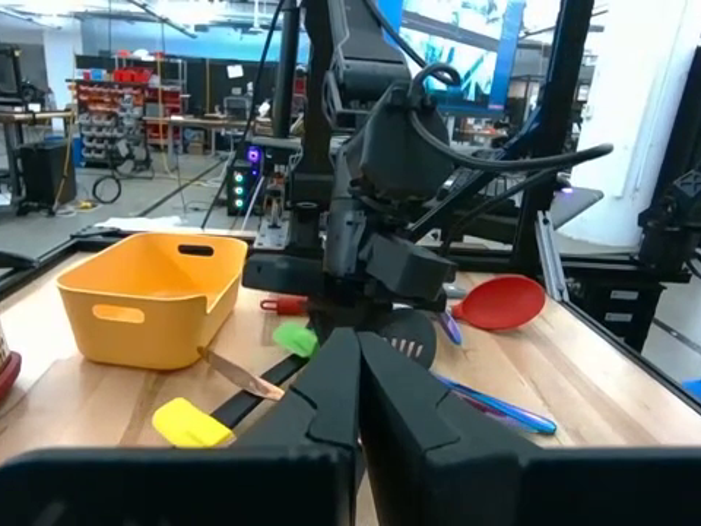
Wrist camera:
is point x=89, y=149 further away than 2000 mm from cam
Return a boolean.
true
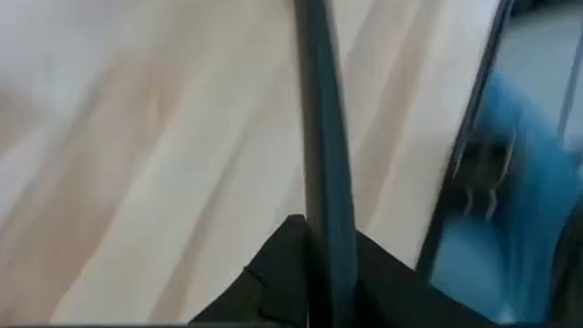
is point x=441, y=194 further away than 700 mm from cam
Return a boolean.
false
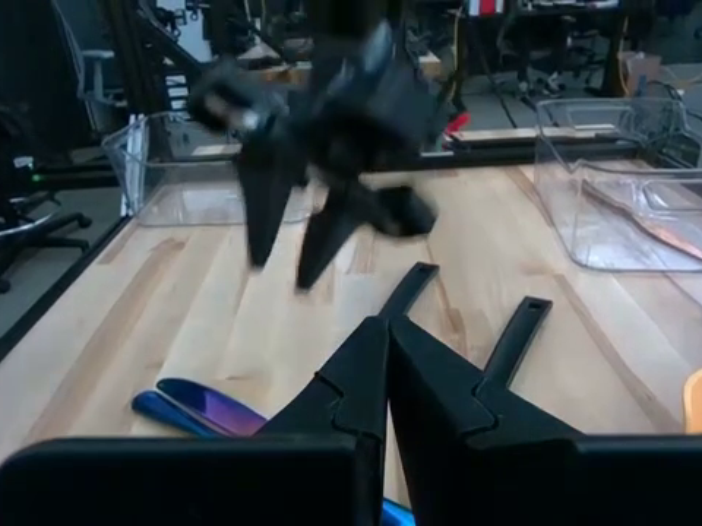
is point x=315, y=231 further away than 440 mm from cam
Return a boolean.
false
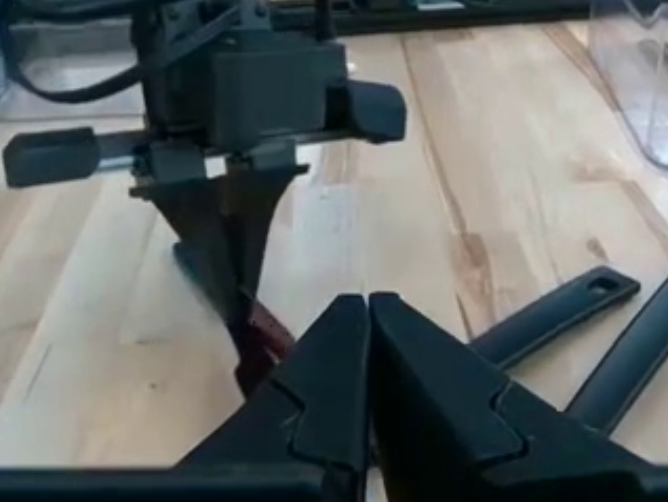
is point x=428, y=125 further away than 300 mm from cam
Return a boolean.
true
